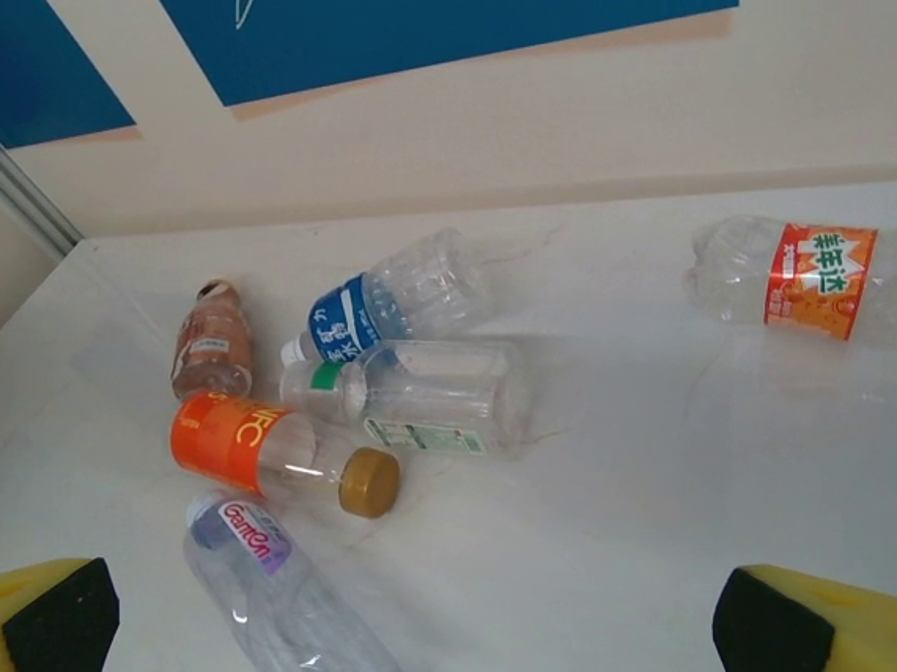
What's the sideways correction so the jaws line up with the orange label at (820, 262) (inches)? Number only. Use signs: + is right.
8.1
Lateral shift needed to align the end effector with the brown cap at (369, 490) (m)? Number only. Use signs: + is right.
-0.024
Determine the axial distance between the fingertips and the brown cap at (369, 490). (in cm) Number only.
21.2
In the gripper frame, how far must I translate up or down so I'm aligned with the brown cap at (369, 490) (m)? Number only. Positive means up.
-0.144
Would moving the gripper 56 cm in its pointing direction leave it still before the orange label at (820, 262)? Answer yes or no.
No.
